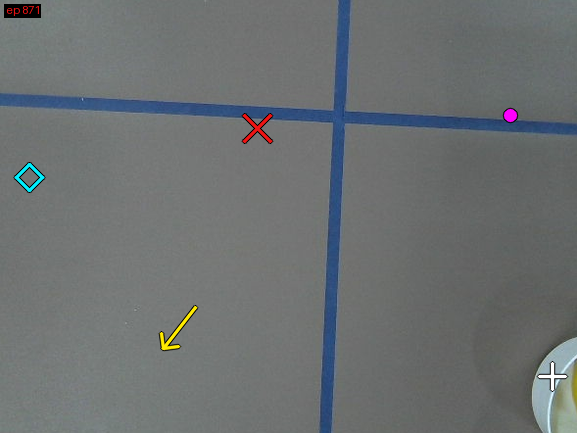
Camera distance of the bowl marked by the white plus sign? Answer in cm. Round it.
around 33 cm

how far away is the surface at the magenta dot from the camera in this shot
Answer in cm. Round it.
around 37 cm

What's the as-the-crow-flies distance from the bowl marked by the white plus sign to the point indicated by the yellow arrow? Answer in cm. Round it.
around 30 cm

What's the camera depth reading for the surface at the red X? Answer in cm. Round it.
around 37 cm

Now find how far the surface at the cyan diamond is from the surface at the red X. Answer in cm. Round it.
around 18 cm

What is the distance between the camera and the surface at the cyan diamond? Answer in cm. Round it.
around 36 cm

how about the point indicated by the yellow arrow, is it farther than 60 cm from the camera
no

